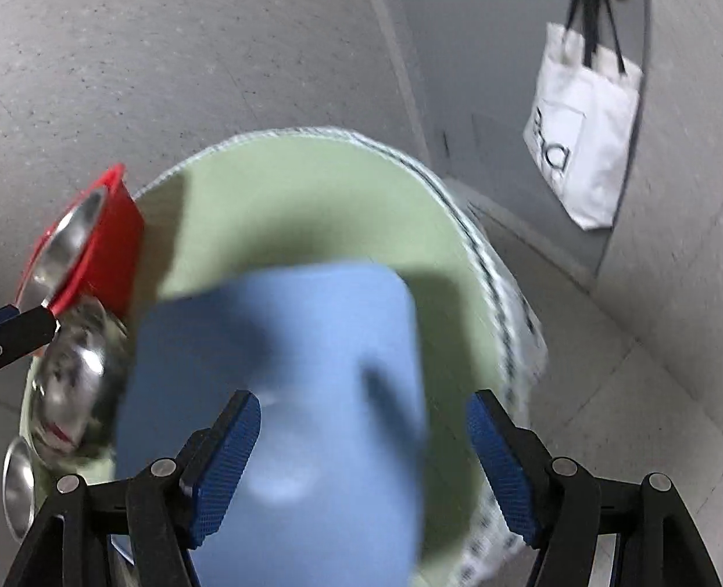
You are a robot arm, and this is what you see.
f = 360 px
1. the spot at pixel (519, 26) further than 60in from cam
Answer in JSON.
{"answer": false}
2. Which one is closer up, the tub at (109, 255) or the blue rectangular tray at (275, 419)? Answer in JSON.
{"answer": "blue rectangular tray"}
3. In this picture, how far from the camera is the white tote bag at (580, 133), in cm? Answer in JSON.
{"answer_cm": 57.4}
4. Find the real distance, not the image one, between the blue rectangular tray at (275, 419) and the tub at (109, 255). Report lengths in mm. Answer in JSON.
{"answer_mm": 246}
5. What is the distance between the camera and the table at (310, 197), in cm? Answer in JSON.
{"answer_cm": 29.3}
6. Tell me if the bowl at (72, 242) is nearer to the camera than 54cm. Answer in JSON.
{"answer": true}
